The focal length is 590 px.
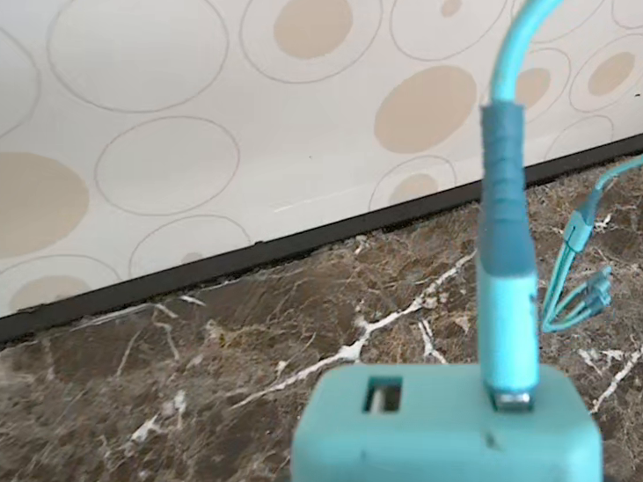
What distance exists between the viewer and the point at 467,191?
24.43 inches

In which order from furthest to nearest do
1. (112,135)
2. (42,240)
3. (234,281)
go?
(234,281) → (42,240) → (112,135)

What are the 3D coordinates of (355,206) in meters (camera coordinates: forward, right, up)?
(0.600, 0.039, 0.034)

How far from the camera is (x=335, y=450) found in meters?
0.076

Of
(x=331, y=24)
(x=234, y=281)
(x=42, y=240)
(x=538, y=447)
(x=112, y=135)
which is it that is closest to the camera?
(x=538, y=447)

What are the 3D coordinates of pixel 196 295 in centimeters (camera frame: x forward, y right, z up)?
(54.4, -9.9, -4.0)

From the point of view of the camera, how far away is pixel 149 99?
0.434 meters

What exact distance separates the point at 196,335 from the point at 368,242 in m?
0.166

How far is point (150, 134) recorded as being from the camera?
45.9 centimetres

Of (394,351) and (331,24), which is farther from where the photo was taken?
(394,351)

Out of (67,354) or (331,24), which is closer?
(331,24)

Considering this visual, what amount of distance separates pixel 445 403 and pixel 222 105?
404 millimetres

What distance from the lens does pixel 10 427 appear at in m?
0.492

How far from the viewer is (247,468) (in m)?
0.475

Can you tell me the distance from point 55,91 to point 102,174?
8.2cm

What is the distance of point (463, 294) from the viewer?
54.6cm

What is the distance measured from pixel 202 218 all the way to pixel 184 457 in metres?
0.181

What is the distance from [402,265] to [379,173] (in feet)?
0.295

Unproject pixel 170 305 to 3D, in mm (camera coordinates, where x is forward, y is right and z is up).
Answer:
(538, -119, -47)

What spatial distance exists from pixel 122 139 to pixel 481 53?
11.54 inches

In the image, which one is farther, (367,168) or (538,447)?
(367,168)

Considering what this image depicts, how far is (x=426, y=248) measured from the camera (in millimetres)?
570

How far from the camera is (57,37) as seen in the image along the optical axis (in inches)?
14.82
